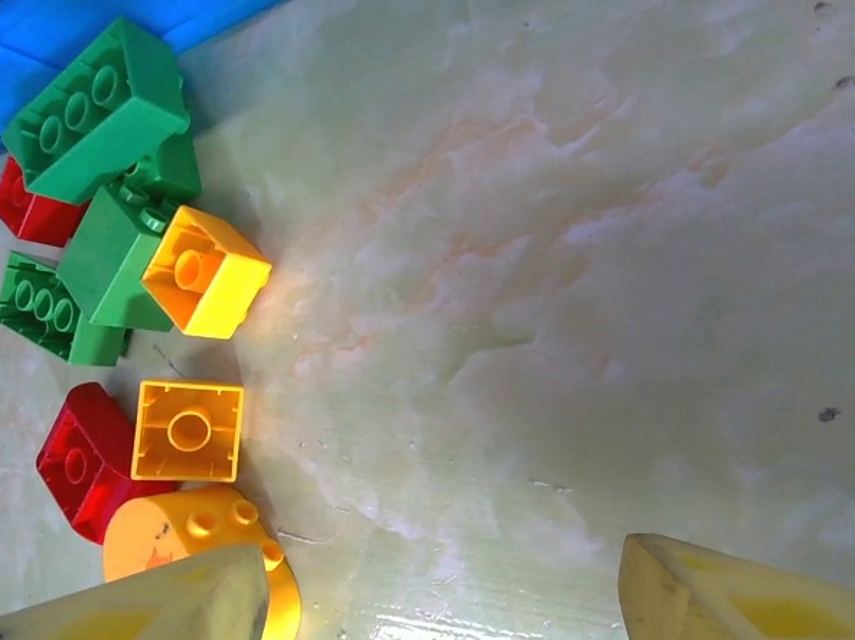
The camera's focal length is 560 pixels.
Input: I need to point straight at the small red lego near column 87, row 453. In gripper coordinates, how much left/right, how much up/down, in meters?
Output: left by 0.129 meters; down by 0.049 meters
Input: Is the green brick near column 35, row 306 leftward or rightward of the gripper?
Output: left
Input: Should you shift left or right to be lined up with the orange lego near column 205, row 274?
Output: left
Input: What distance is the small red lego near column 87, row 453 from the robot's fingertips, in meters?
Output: 0.170 meters
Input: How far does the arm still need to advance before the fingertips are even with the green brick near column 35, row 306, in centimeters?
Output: 14.5 centimeters
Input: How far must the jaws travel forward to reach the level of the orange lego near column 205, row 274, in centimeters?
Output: 10.7 centimeters
